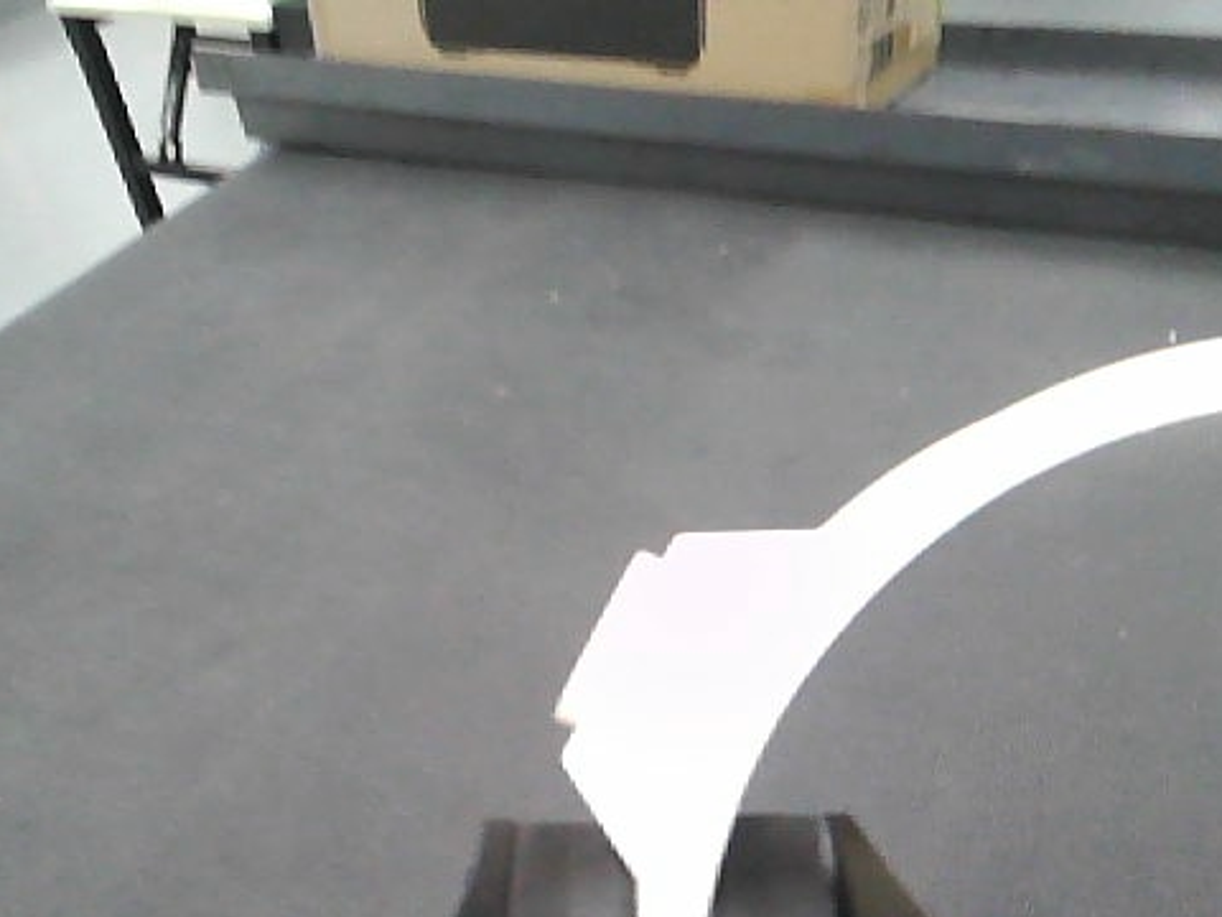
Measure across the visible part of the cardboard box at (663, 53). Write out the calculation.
Actual size ≈ 51.4 cm
Opposite edges: (319, 53), (935, 53)
Size in the image = 935 - 319 = 616 px
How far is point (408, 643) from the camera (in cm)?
63.6
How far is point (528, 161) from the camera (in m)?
1.050
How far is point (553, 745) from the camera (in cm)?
57.8
